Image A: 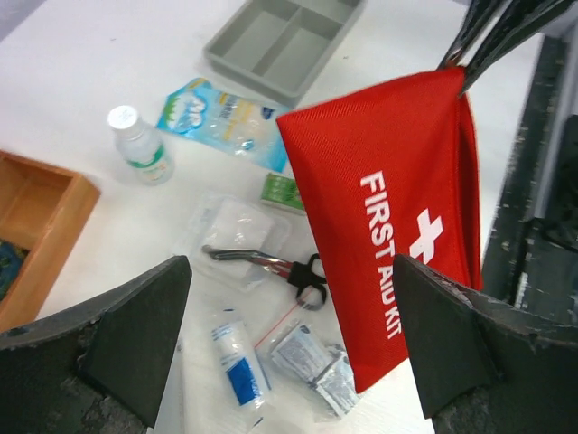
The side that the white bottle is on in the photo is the left.
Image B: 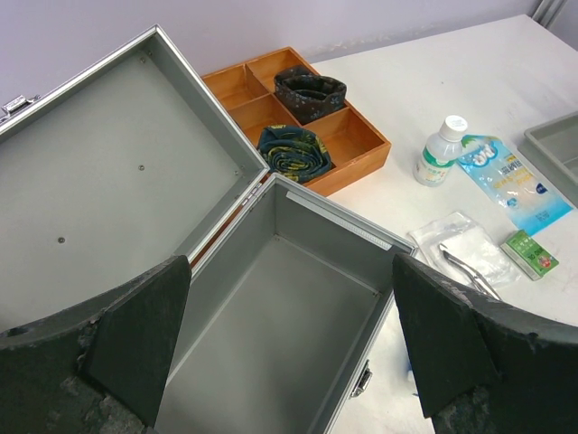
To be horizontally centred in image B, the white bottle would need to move left.
